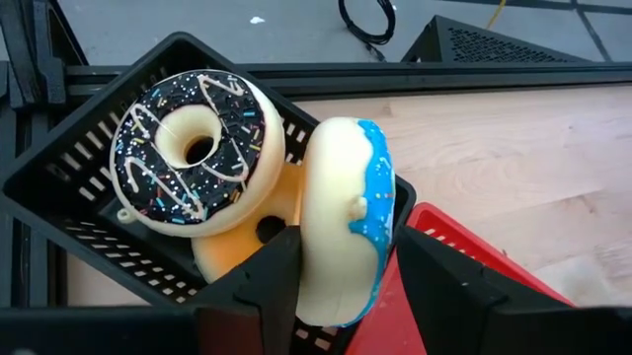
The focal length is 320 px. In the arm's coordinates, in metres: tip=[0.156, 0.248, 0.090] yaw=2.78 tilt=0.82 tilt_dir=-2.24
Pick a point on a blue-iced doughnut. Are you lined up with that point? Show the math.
Blue-iced doughnut: at (346, 222)
Going straight down, the gripper lands at: (348, 237)
Offset right in the image ≈ -0.008 m
Offset up in the image ≈ -0.001 m
Image right, in the arm's axes = (cos(yaw), sin(yaw)) = (cos(2.78), sin(2.78)) = (-0.935, 0.354)
Image up, in the arm's axes = (-sin(yaw), cos(yaw)) = (-0.354, -0.935)
Move = offset right × image right + offset up × image up = -0.008 × (-0.935, 0.354) + (-0.001) × (-0.354, -0.935) = (0.008, -0.002) m
Goal = tip + move = (0.156, 0.248) + (0.008, -0.002) = (0.164, 0.246) m
Distance to move = √(0.008² + (-0.002)²) = 0.008 m
Lined up (within 0.02 m)? 0.008 < 0.02, so yes
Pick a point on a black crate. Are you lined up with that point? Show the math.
Black crate: at (69, 187)
Going straight down, the gripper lands at: (348, 237)
Offset right in the image ≈ -0.114 m
Offset up in the image ≈ 0.032 m
Image right, in the arm's axes = (cos(yaw), sin(yaw)) = (cos(2.78), sin(2.78)) = (-0.935, 0.354)
Image up, in the arm's axes = (-sin(yaw), cos(yaw)) = (-0.354, -0.935)
Move = offset right × image right + offset up × image up = -0.114 × (-0.935, 0.354) + 0.032 × (-0.354, -0.935) = (0.095, -0.070) m
Goal = tip + move = (0.156, 0.248) + (0.095, -0.070) = (0.251, 0.178) m
Distance to move = √(0.095² + (-0.070)²) = 0.118 m
Lined up (within 0.02 m)? 0.118 ≥ 0.02, so no
